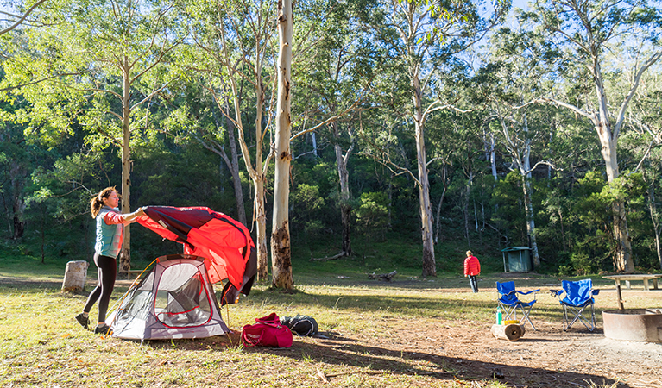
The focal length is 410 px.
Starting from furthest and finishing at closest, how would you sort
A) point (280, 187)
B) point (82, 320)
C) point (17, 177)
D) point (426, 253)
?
point (17, 177), point (426, 253), point (280, 187), point (82, 320)

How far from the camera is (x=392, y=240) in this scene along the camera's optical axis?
3312 centimetres

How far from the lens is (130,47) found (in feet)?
45.8

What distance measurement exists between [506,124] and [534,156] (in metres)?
8.99

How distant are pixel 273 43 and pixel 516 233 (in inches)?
936

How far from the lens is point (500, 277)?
2228 centimetres

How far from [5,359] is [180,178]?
2339 cm

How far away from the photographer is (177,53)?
14164mm

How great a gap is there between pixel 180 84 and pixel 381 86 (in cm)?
817

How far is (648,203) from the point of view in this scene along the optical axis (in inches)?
953

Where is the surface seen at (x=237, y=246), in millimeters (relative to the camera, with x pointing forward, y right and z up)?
(5285, -1199, -672)

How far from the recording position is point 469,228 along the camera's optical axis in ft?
121

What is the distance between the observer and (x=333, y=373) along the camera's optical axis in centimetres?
385

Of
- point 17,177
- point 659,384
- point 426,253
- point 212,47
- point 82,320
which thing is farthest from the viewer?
point 17,177

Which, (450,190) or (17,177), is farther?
(450,190)

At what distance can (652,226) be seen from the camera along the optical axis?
23.7 metres

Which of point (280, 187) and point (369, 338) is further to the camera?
point (280, 187)

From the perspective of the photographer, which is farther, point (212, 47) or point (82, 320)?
point (212, 47)

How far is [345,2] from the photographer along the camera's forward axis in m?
15.8

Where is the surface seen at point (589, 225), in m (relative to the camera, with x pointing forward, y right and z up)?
(22.77, 14.30, -1.75)

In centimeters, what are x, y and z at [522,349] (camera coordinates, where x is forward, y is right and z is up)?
(529, 247, -200)

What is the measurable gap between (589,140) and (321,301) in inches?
1152

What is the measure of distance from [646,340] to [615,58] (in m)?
24.0
